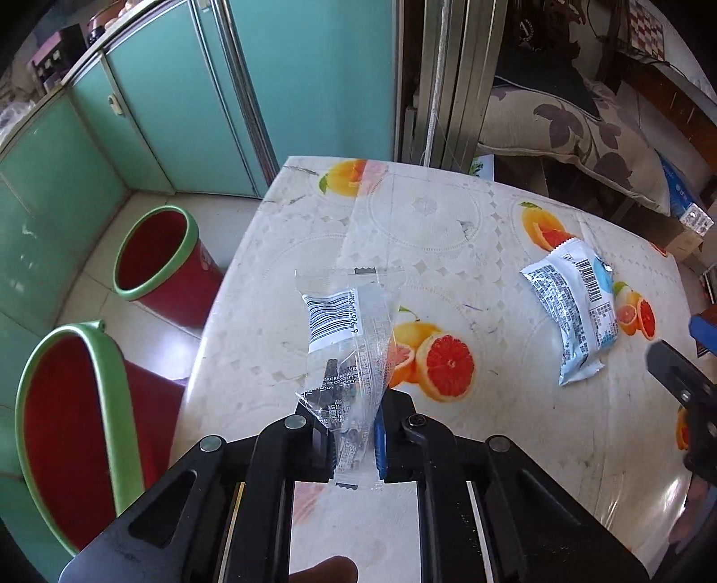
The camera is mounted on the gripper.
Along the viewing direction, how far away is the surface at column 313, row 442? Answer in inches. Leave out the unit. 3.0
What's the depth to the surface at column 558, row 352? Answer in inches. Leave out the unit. 6.0
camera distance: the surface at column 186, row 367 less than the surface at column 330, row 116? No.
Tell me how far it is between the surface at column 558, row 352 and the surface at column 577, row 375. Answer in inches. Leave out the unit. 0.9
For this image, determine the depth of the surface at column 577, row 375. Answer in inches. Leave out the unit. 5.3
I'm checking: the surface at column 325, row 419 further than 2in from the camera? Yes.
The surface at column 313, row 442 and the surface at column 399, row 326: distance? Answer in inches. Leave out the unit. 4.1
